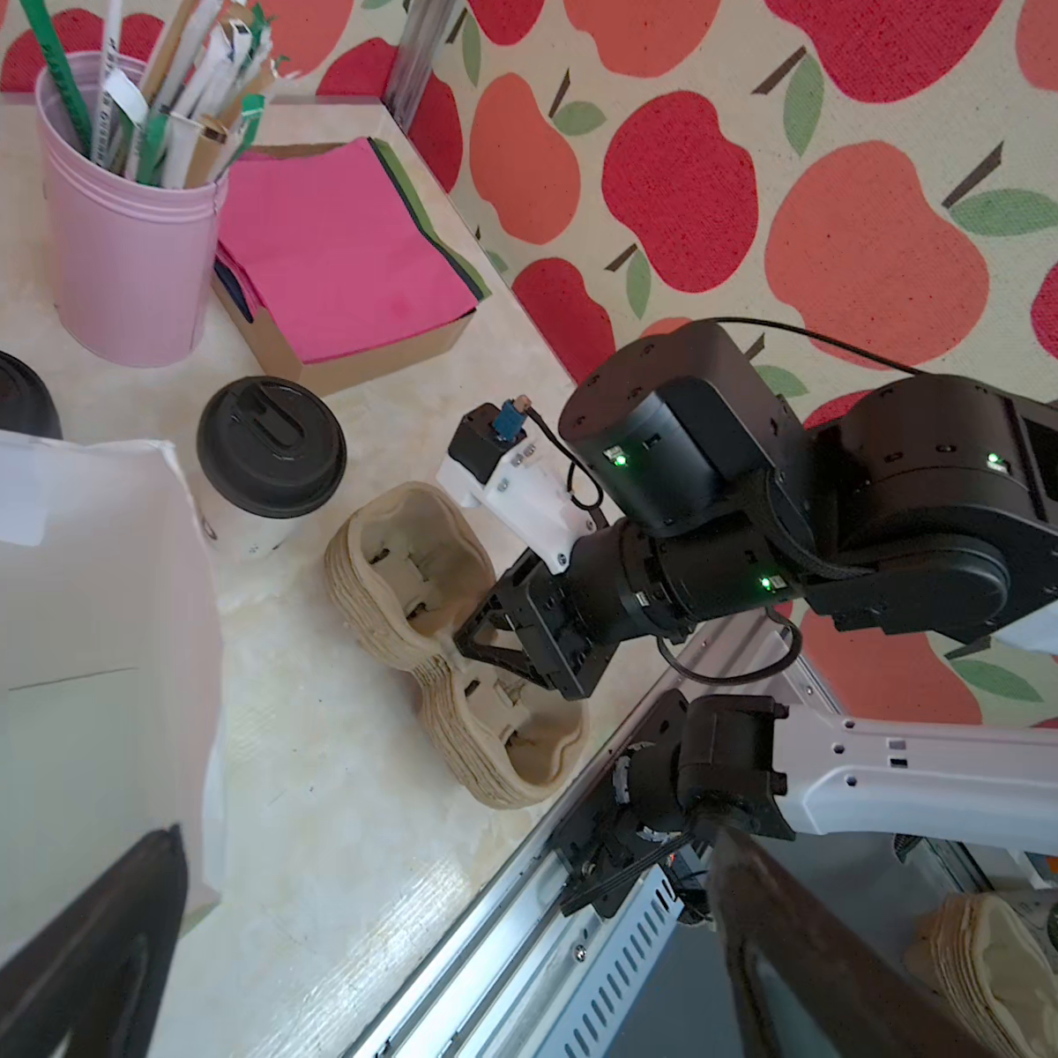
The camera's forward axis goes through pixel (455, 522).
Input: What are the camera-frame x, y, z coordinates of the top lid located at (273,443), in inches? The axes are x right, y down, z forward.
Output: (-4.0, -1.6, 13.6)
Input: Determine the 3D coordinates of the pink tumbler in the camera frame, defined as x right, y down, z forward, and express them in inches.
Output: (-7.4, -6.3, 14.0)
